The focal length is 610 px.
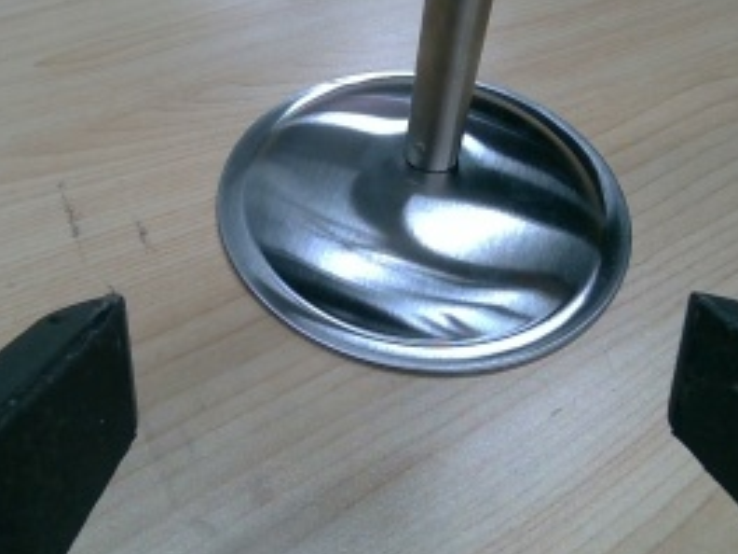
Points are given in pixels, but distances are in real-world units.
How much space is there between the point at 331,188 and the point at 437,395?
0.274 ft

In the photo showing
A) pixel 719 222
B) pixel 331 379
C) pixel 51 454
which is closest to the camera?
pixel 51 454

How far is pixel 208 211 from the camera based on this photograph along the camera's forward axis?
21.6 centimetres

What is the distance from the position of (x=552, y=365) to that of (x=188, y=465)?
0.360 feet

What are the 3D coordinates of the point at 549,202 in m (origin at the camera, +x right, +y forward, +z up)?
(0.064, 0.220, 0.026)

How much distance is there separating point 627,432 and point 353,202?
11.2 cm

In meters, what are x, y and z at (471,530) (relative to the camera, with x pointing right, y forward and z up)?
(0.026, 0.155, -0.065)

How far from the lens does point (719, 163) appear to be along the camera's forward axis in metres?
0.246

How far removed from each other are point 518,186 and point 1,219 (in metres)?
0.185

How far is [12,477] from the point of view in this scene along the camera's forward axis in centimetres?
6.3

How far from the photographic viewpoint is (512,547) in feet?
0.503

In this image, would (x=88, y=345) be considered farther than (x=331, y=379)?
No

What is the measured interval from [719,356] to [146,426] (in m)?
0.141

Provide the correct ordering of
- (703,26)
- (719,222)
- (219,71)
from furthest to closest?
(703,26)
(219,71)
(719,222)

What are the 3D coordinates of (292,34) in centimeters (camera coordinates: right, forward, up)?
(-3.7, 28.5, 11.4)

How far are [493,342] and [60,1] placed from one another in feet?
0.880

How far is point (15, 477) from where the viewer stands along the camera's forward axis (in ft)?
0.207

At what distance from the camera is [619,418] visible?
0.177 meters

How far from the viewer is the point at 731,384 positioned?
80mm

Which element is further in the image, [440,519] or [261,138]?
[261,138]

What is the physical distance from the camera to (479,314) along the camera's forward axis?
191mm

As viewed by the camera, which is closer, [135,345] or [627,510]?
[627,510]

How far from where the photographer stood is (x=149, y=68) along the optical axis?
0.866 ft
